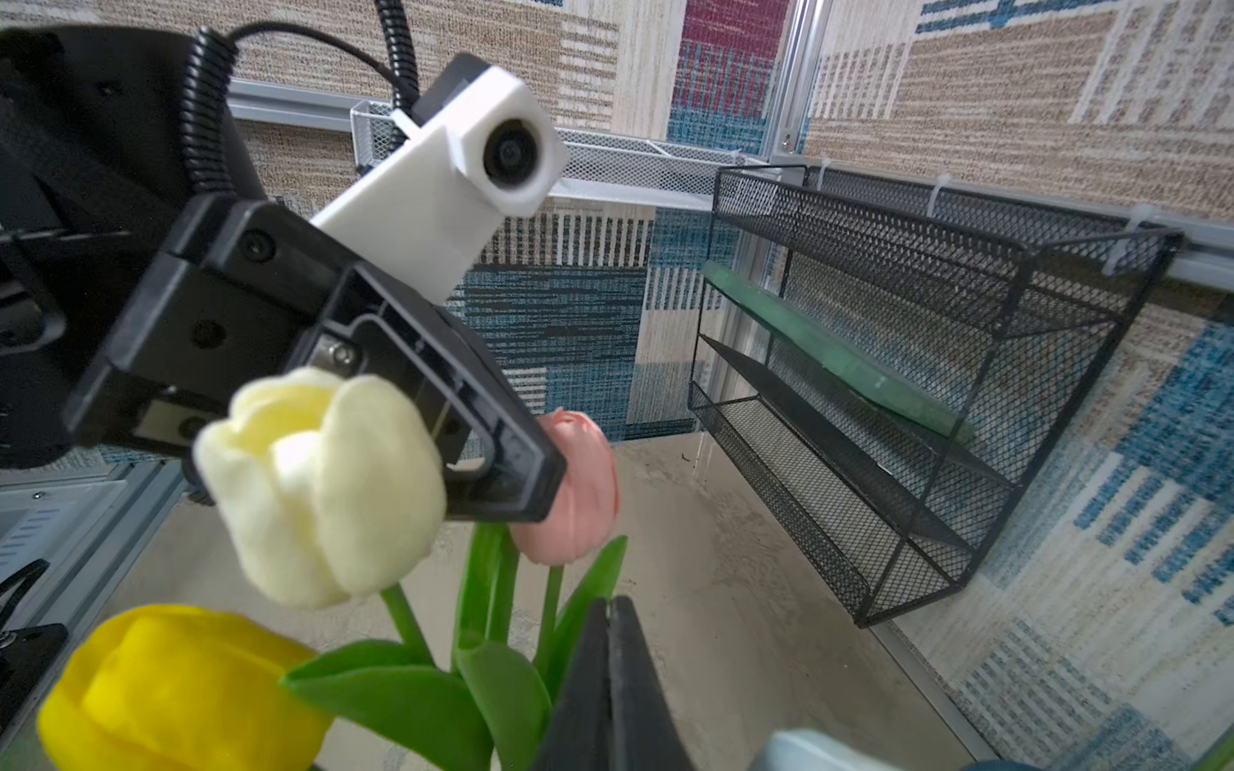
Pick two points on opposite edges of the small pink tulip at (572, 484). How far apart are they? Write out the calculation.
Real size ≈ 3.8 cm
Opposite edges: (551, 565), (590, 419)
Size in pixels = √((590 − 551)² + (565 − 419)²) = 151 px
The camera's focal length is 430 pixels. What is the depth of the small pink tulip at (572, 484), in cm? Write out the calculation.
Depth = focal length × real size / size in pixels = 430 × 3.8 / 151 = 10.8 cm
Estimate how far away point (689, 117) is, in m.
0.551
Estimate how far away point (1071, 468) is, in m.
0.335
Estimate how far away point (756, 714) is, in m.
0.375
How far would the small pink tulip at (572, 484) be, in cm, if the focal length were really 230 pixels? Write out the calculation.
Depth = focal length × real size / size in pixels = 230 × 3.8 / 151 = 5.8 cm
